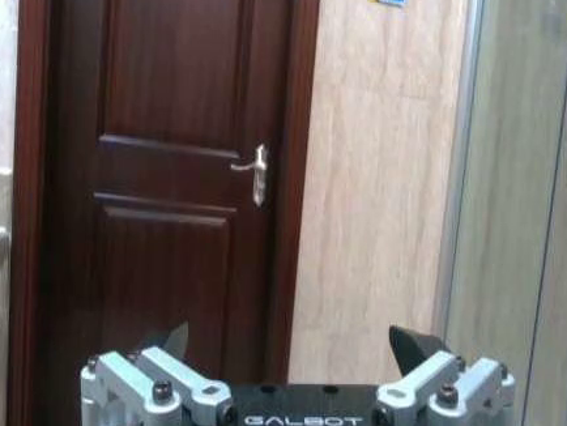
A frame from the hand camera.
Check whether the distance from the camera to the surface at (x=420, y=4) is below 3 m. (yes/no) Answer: Yes
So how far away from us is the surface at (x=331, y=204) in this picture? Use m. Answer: 1.37 m
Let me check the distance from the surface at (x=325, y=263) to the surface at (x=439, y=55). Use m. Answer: 0.64 m
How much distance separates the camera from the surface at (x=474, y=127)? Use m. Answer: 1.40 m
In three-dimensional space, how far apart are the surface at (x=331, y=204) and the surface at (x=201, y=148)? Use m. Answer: 0.44 m
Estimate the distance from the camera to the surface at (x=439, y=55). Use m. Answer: 1.41 m
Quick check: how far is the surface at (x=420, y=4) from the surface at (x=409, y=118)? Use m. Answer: 0.28 m
